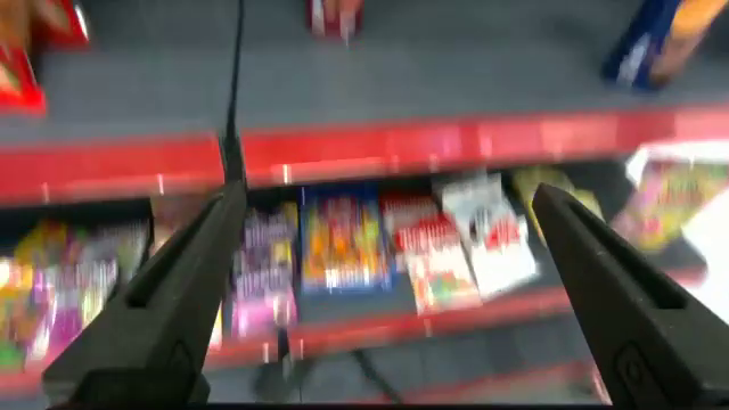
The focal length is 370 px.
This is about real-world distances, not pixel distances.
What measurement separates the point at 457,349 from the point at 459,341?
0.93 inches

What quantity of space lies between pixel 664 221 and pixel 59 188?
0.950 meters

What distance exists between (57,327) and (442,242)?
26.24 inches

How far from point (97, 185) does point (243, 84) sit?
152 millimetres

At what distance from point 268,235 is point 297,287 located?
0.409ft

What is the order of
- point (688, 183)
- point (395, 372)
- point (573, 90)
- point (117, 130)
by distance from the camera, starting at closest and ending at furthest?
1. point (117, 130)
2. point (573, 90)
3. point (688, 183)
4. point (395, 372)

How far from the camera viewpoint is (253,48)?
40.2cm

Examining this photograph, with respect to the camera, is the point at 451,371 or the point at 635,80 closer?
the point at 635,80

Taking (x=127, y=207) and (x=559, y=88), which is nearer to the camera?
(x=559, y=88)

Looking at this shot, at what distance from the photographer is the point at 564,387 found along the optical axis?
107.0cm

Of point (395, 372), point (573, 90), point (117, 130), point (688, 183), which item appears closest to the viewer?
point (117, 130)

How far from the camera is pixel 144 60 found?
377 mm

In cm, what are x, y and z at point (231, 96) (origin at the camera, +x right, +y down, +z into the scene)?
(-12.2, -10.9, 34.3)

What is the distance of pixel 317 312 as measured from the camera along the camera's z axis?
0.634 metres

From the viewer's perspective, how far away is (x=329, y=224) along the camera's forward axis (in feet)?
2.339

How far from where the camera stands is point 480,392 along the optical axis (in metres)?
0.993

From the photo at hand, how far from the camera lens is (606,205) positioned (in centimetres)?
85.1

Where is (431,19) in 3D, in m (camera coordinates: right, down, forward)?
(0.085, -0.246, 0.469)

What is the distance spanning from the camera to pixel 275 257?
683mm

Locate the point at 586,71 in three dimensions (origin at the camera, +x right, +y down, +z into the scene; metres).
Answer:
(0.242, -0.155, 0.401)

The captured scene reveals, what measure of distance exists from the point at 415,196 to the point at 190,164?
0.549 m

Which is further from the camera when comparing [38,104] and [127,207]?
[127,207]

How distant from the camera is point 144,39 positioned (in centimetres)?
40.8
